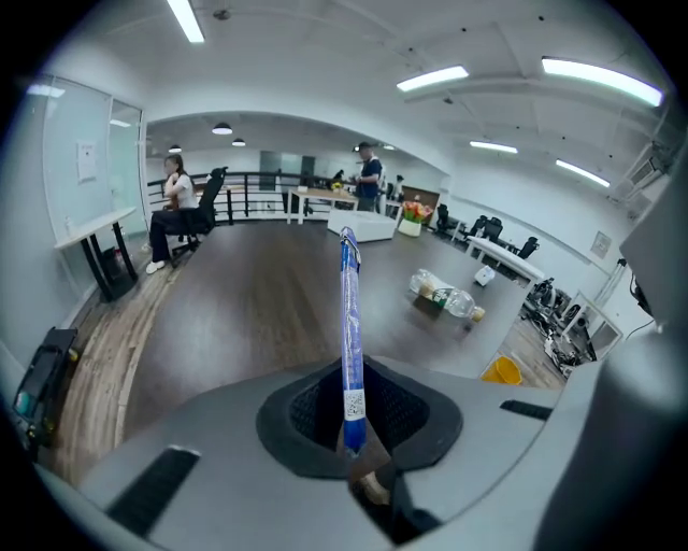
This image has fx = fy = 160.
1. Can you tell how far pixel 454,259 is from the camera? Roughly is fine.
Around 0.70 m.
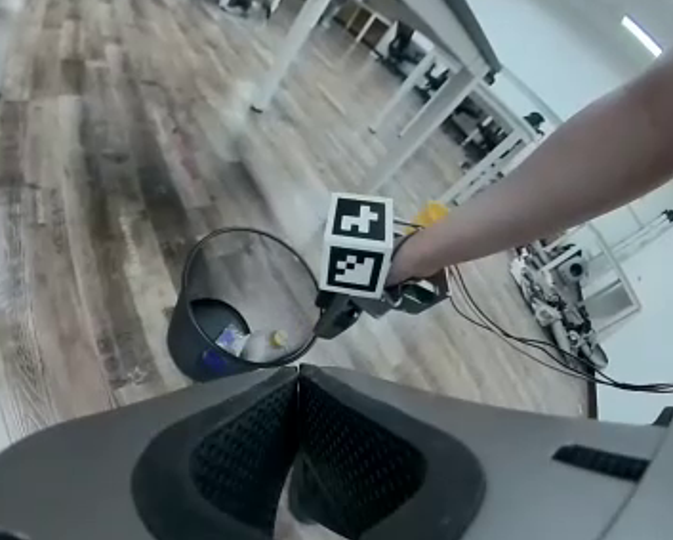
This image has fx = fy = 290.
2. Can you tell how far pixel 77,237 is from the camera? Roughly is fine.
Around 0.50 m.
